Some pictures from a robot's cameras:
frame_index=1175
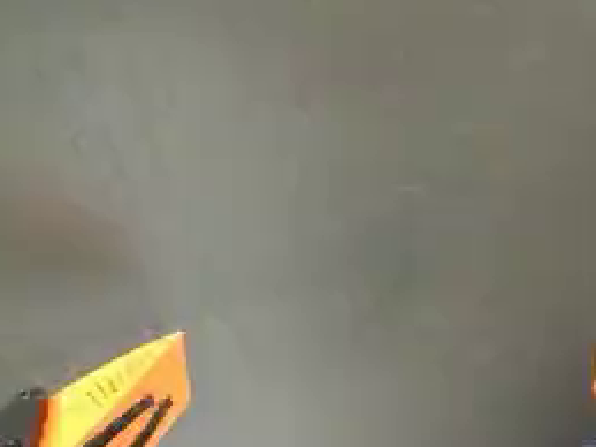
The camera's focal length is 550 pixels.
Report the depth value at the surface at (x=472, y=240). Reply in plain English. Depth: 0.272 metres.
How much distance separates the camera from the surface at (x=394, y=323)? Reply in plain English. Its depth is about 0.290 metres.
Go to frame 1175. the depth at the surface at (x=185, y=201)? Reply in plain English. Depth: 0.185 metres.
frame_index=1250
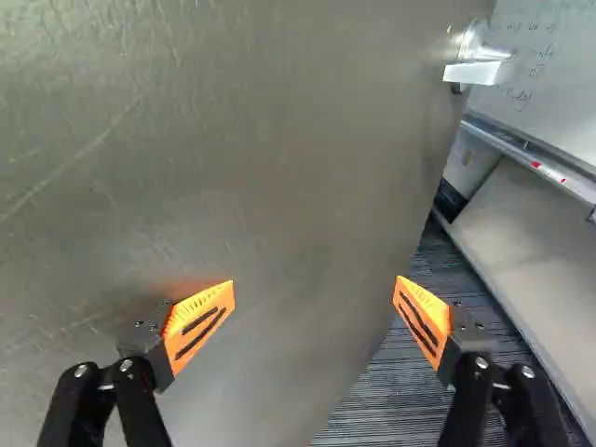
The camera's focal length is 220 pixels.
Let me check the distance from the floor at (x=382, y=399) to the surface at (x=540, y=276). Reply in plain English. Close to 0.824 metres.
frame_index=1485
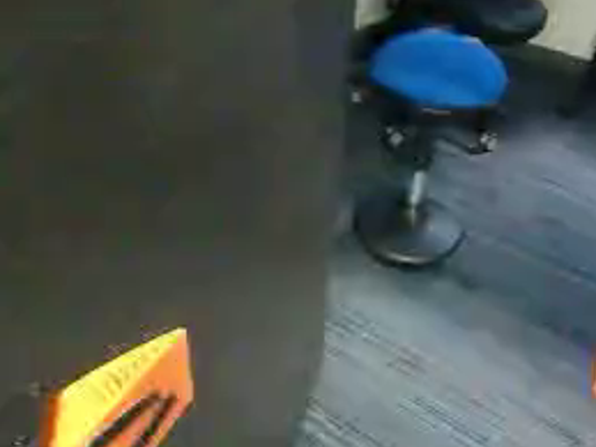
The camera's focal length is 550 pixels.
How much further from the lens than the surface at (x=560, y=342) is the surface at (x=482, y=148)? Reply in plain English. 0.745 metres, approximately.
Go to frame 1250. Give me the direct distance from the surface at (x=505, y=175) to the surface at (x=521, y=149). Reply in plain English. They're about 0.338 metres apart.
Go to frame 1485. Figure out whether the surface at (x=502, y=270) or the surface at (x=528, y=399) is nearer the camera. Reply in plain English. The closer one is the surface at (x=528, y=399).
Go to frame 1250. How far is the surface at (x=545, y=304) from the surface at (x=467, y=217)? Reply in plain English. Around 0.580 metres.
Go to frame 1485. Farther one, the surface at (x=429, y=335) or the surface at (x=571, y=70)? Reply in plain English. That would be the surface at (x=571, y=70).
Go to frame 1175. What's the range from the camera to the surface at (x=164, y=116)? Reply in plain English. Approximately 0.163 metres.
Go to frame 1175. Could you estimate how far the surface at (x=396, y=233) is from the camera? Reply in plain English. It's roughly 0.242 metres from the lens.
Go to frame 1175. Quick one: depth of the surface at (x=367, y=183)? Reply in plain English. Close to 0.214 metres.
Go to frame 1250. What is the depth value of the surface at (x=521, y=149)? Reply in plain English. Roughly 0.792 metres from the viewpoint.
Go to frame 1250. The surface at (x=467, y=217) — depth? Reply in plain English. About 1.313 metres from the camera.
